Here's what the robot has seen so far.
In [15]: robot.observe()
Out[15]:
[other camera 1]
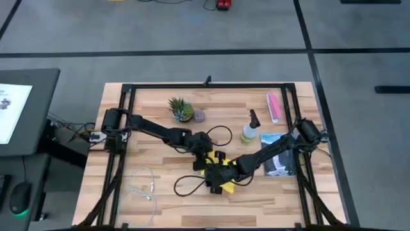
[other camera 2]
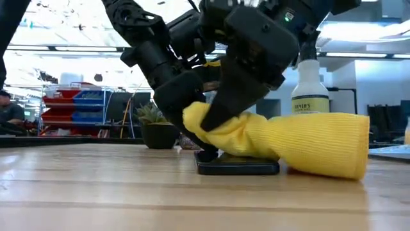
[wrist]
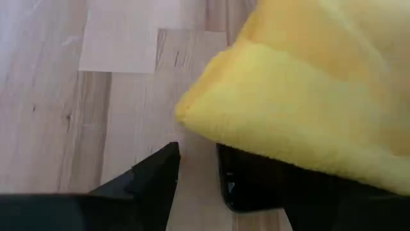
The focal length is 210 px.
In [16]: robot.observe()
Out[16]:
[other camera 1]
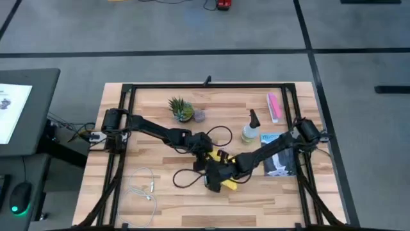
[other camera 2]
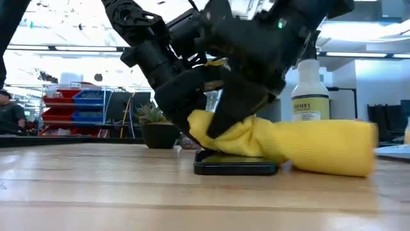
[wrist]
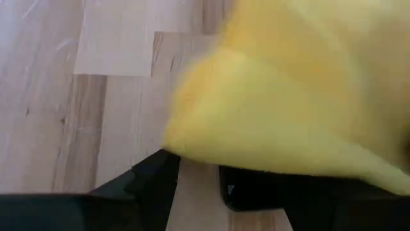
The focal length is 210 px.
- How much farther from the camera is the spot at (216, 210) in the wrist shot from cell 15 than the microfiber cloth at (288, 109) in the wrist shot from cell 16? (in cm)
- 2.2 cm
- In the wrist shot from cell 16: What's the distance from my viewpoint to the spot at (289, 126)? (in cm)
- ~8.1 cm
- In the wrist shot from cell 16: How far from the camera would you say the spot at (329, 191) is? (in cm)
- ~6.1 cm
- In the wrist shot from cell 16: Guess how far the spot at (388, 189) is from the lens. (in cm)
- ~6.4 cm
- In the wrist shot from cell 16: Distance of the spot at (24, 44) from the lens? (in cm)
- ~11.4 cm
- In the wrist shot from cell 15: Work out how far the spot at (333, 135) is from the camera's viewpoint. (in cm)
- ~7.3 cm
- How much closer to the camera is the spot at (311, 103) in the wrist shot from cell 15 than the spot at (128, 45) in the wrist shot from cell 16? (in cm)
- 4.1 cm
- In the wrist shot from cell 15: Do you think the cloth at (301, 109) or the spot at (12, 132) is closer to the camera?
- The cloth at (301, 109)
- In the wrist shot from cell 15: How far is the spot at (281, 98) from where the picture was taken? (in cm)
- ~8.0 cm
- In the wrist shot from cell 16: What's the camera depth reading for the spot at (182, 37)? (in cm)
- ~12.4 cm
